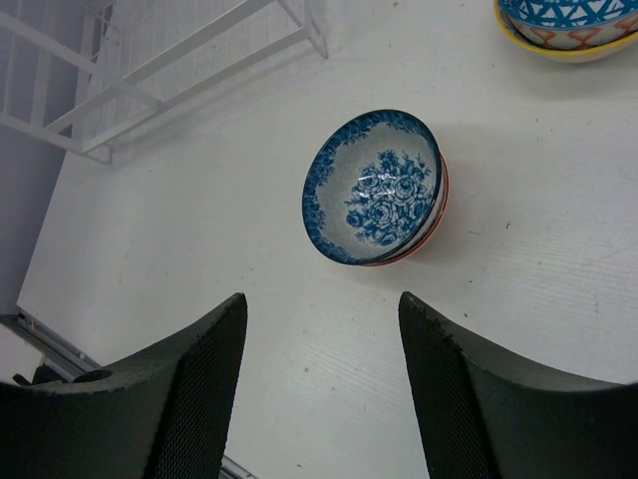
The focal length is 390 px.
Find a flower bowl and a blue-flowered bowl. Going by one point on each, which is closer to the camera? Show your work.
Flower bowl: pixel (599, 52), depth ≈ 25.4 cm
Blue-flowered bowl: pixel (373, 180), depth ≈ 33.2 cm
Depths: 25.4 < 33.2
Closer: flower bowl
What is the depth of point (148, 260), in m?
0.51
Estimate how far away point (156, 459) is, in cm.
6.9
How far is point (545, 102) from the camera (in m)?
0.30
